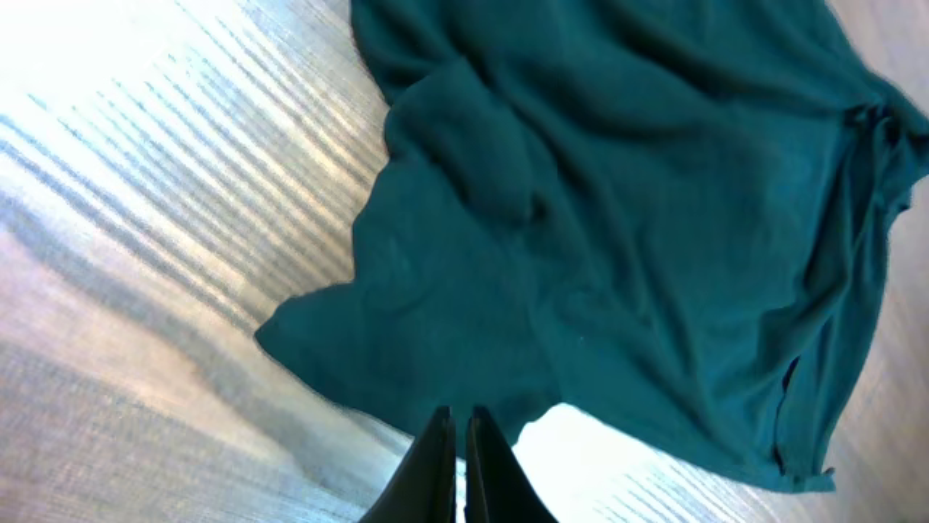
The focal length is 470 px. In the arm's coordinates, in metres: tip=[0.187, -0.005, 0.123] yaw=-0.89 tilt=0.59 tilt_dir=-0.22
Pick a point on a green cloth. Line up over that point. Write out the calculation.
Green cloth: at (659, 153)
Spot straight below the gripper: (323, 305)
Error right in the image ~ 0.217 m
Error up in the image ~ 0.084 m
Image right, in the arm's axes = (cos(yaw), sin(yaw)) = (cos(-0.89), sin(-0.89)) = (0.629, -0.777)
Image up, in the arm's axes = (-sin(yaw), cos(yaw)) = (0.777, 0.629)
Move = error right * image right + error up * image up = 0.217 * (0.629, -0.777) + 0.084 * (0.777, 0.629) = (0.202, -0.116) m
New position = tip + move = (0.187, -0.005) + (0.202, -0.116) = (0.389, -0.121) m
Length of the move = sqrt(0.202**2 + (-0.116)**2) = 0.233 m
Lined up already (within 0.02 m)? 0.233 >= 0.02, so no
